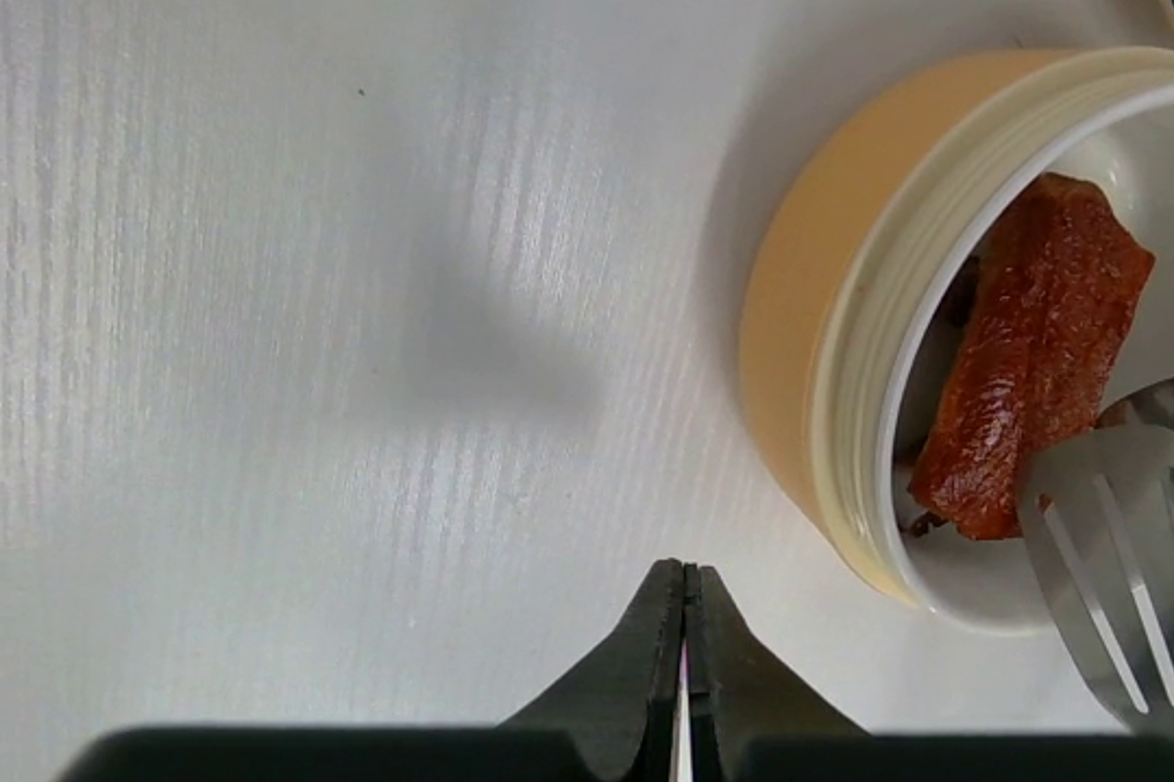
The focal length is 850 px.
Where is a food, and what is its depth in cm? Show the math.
Location: (1061, 269)
Edges: (965, 534), (1094, 187)
Size in pixels = √((1094 - 965)² + (534 - 187)²) = 370 px
Physical size ≈ 7.1 cm
Depth = focal length · physical size / size in pixels = 850 · 7.1 / 370 = 16.3 cm
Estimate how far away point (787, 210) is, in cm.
16.6
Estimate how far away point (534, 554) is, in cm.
18.9
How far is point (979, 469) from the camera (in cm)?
17.1
